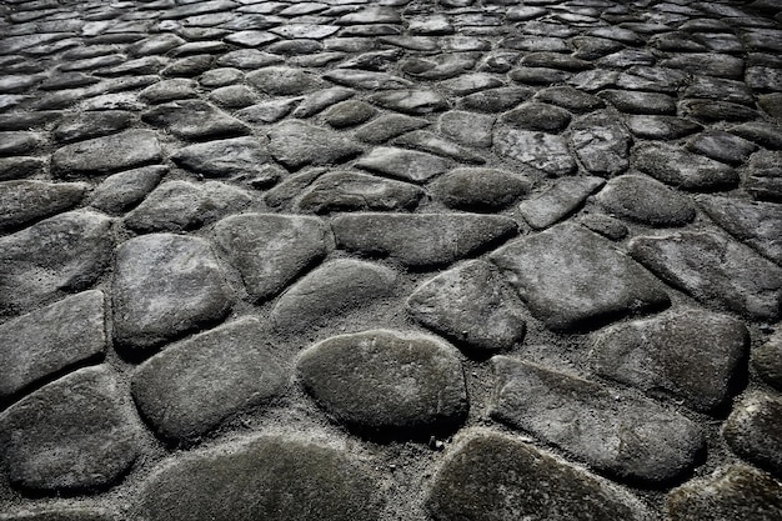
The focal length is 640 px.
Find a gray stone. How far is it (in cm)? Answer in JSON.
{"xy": [595, 421], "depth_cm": 64.1}
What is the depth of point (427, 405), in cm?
65.4
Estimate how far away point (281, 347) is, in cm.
72.2
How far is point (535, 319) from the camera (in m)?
0.76
